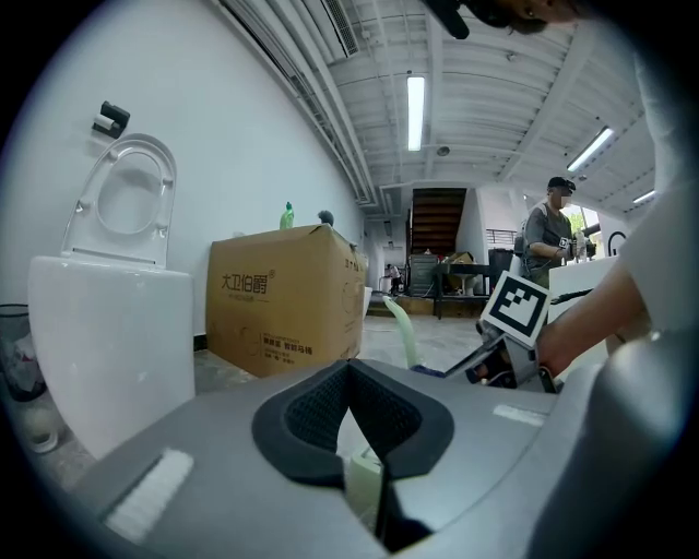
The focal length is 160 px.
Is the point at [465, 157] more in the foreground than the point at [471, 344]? No
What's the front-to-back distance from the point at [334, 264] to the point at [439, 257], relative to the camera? Approximately 239.9 centimetres
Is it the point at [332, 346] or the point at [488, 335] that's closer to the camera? The point at [488, 335]
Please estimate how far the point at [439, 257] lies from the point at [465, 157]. Approximately 199.6 centimetres
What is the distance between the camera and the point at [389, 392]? Approximately 6.5 centimetres
